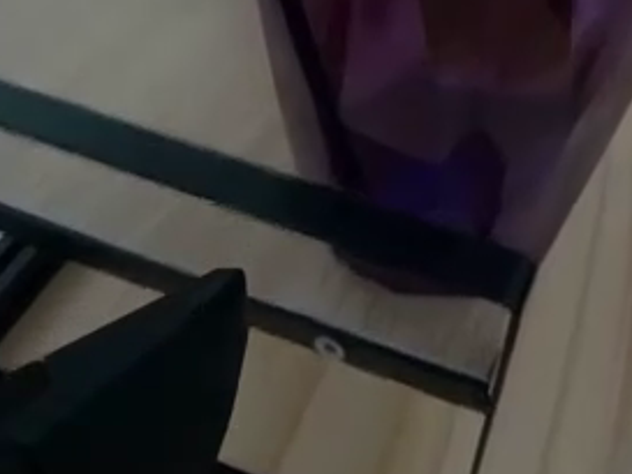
The image puts the surface at x=593, y=310 at a depth of 12 inches.
Of the surface at x=218, y=324 and the surface at x=248, y=408, the one with the larger depth is the surface at x=248, y=408.
The depth gap between the surface at x=109, y=179 and the farther surface at x=371, y=410 is 5 inches.
The surface at x=371, y=410 lies at a distance from the surface at x=248, y=408 of about 2 inches.
The estimated depth of the surface at x=332, y=389 from the camera is 12 inches.
Measured from the camera, the surface at x=582, y=230 is 14 inches away.
The distance of the surface at x=332, y=389 from the surface at x=109, y=179 is about 6 inches.
The distance separating the surface at x=593, y=310 and the surface at x=582, y=230 is roughly 2 inches.
